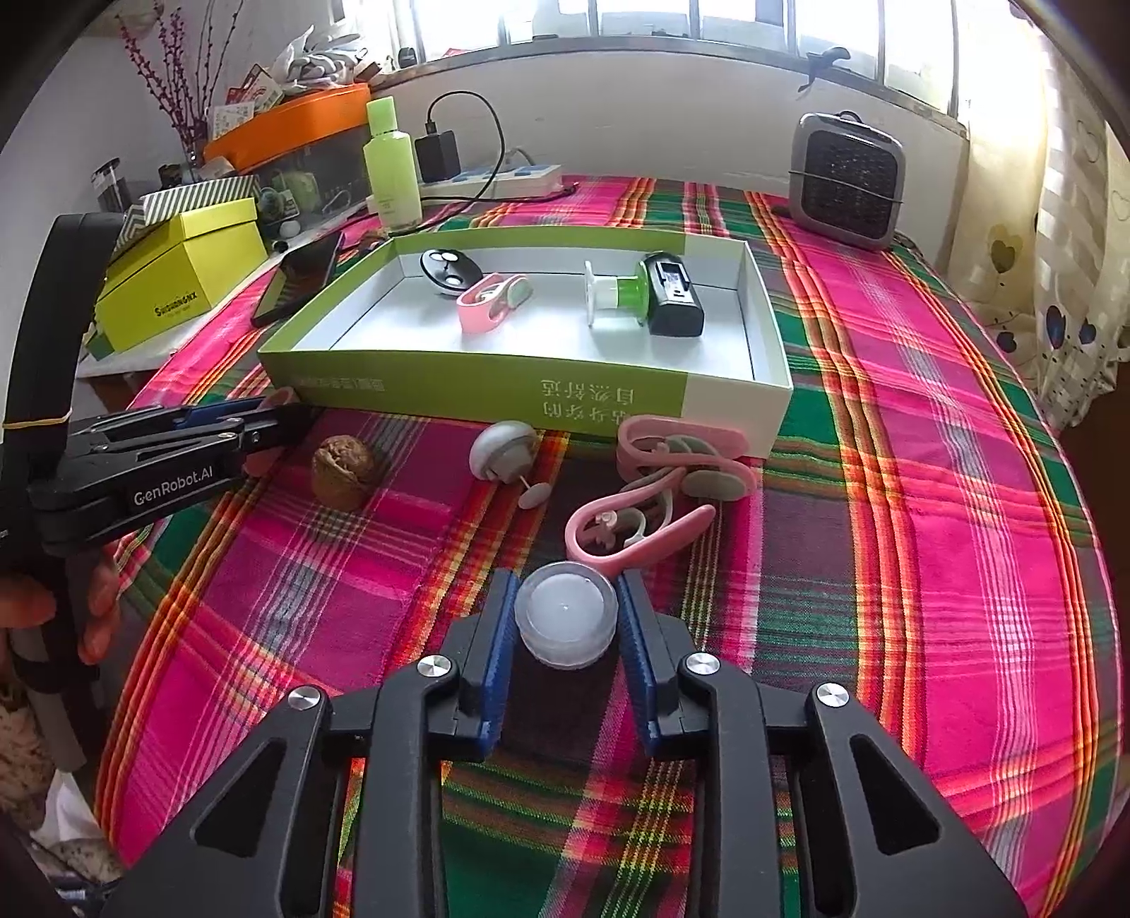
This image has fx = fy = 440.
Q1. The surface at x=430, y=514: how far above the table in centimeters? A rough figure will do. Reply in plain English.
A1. Its height is 0 centimetres.

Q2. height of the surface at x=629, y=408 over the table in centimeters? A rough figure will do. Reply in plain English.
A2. Its height is 2 centimetres.

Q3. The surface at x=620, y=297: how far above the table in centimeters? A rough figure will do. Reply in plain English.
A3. It's 2 centimetres up.

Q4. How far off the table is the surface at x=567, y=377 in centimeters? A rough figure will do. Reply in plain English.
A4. It's 3 centimetres up.

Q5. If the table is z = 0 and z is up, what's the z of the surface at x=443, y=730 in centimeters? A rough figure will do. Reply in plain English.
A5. Its height is 5 centimetres.

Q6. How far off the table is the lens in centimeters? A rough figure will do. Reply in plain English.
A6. It's 12 centimetres up.

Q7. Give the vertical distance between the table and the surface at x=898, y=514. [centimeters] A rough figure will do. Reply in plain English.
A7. It's 0 centimetres up.

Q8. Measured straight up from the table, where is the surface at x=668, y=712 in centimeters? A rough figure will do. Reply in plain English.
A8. It's 4 centimetres up.

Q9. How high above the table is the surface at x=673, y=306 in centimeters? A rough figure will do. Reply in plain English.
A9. Its height is 2 centimetres.

